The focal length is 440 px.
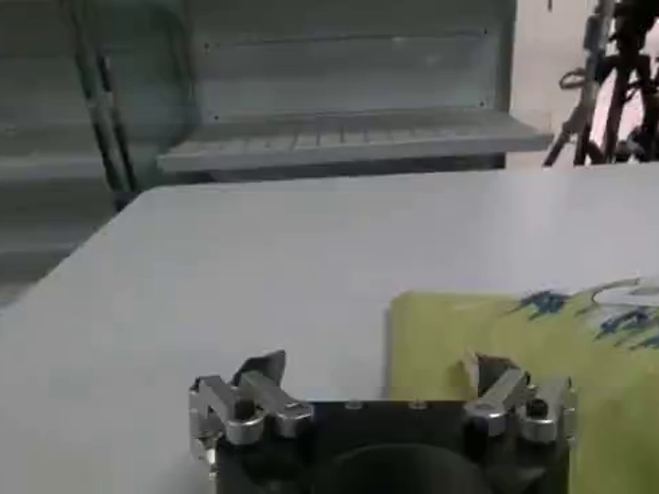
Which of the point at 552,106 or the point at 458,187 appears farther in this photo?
the point at 552,106

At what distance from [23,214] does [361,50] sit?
114.4 centimetres

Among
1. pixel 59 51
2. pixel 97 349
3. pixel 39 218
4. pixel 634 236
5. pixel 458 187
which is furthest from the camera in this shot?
pixel 39 218

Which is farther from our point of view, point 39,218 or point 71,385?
point 39,218

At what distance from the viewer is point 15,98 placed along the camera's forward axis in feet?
4.25

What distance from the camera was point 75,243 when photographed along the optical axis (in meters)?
1.45

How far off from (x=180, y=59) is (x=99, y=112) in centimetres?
45.0

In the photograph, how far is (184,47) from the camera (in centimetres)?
124.0

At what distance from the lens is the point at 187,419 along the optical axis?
0.758ft

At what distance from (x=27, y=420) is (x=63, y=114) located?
1321mm

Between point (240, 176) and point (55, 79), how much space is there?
1.860 feet

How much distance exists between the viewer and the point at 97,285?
1.207 ft

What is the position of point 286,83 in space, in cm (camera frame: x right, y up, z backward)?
(-12.2, 47.1, -129.2)

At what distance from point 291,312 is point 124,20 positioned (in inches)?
35.18

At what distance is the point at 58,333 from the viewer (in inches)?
12.23

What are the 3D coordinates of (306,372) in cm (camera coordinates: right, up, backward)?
(-1.3, -7.3, -25.6)

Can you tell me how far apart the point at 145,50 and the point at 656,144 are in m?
1.29

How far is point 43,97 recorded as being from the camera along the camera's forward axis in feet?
4.25

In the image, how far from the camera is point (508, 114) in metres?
1.22

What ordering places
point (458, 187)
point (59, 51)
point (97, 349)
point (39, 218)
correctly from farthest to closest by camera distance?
point (39, 218) > point (59, 51) > point (458, 187) > point (97, 349)

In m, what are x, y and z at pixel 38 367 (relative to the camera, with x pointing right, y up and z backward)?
(-0.179, -0.074, -0.279)

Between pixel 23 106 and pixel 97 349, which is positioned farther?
pixel 23 106

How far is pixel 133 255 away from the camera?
0.41 metres
